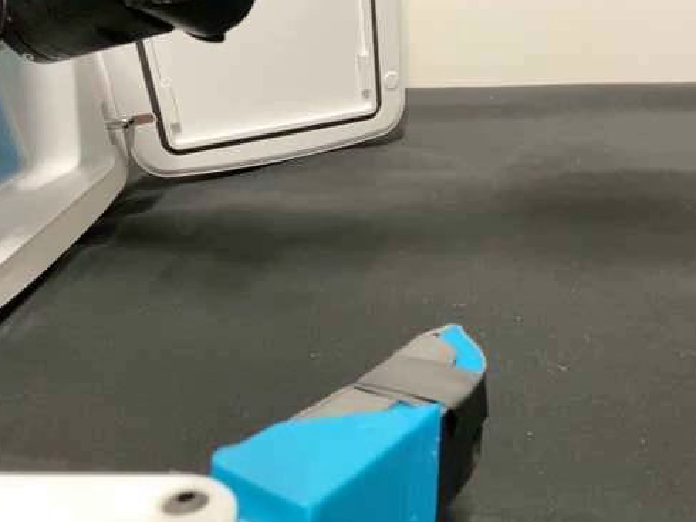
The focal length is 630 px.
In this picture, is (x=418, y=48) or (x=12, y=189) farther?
(x=418, y=48)

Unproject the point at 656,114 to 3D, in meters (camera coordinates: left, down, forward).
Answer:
(-0.314, -0.149, 0.651)

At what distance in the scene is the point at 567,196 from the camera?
490 mm

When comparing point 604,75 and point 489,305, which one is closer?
point 489,305

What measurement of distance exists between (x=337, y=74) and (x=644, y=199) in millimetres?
296

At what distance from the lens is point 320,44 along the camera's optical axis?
0.590 m

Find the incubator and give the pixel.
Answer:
(39, 210)

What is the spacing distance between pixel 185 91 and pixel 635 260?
39.0 centimetres

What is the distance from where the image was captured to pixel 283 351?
13.43 inches

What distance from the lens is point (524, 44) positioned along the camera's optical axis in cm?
76.5

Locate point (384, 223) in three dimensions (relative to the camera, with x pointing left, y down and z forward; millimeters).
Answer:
(-27, -28, 476)

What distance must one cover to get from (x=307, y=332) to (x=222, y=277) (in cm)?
9.5

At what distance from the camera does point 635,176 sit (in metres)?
0.512

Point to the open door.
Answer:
[266,68]

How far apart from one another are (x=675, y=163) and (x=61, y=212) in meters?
0.483

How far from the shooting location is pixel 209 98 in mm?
573

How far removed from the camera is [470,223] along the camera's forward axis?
0.463 meters

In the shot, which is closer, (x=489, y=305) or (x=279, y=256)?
(x=489, y=305)

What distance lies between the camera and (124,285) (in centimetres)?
42.3
